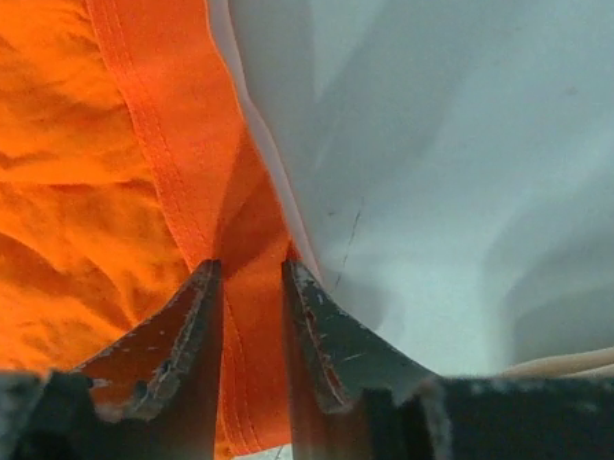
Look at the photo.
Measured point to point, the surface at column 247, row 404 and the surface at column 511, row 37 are 11.2 cm apart.
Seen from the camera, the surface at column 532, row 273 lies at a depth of 14.5 cm.
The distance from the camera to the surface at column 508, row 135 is 13.5 cm.
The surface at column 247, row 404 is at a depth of 16.2 cm.
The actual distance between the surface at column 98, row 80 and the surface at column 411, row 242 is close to 8.8 cm.
